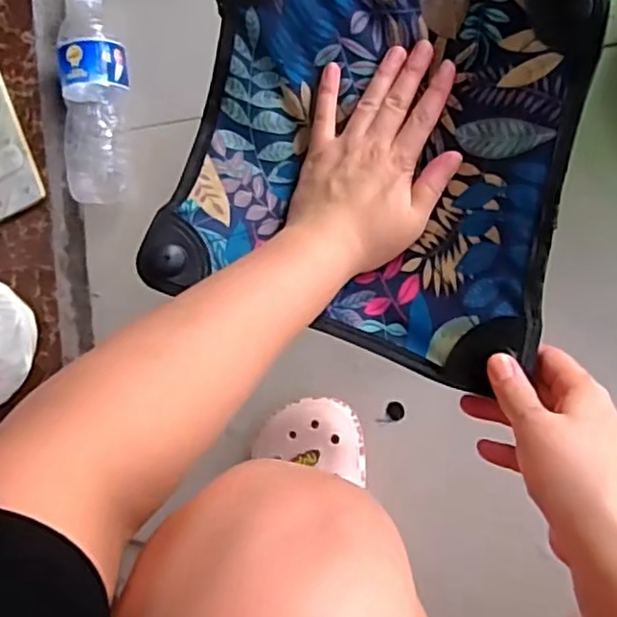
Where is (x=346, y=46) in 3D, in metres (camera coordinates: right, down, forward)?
(0.028, -0.193, 0.475)

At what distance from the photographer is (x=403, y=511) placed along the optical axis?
0.64 meters

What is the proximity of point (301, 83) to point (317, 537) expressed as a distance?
0.34m

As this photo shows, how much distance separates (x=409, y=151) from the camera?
0.47 meters

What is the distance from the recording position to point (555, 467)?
0.35m

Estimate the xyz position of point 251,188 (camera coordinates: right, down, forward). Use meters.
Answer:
(-0.042, -0.090, 0.493)

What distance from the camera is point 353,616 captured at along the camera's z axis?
23.0 centimetres

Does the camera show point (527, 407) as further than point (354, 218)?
No

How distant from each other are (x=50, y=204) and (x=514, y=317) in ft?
1.60

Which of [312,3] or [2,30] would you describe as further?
[2,30]

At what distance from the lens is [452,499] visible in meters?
0.61

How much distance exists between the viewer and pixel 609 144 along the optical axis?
2.072 feet

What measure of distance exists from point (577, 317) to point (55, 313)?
0.53m

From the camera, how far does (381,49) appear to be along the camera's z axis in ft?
1.57

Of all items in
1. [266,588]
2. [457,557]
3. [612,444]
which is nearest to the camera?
[266,588]

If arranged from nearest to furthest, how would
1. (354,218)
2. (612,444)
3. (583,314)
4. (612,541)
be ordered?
1. (612,541)
2. (612,444)
3. (354,218)
4. (583,314)

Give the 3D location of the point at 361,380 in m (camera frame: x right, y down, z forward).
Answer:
(0.053, 0.069, 0.663)

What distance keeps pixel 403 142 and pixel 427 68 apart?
60mm

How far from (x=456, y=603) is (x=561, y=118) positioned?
0.41 metres

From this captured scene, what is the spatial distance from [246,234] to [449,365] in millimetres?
170

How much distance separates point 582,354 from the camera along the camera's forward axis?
0.66 m

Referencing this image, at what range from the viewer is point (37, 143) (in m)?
0.69
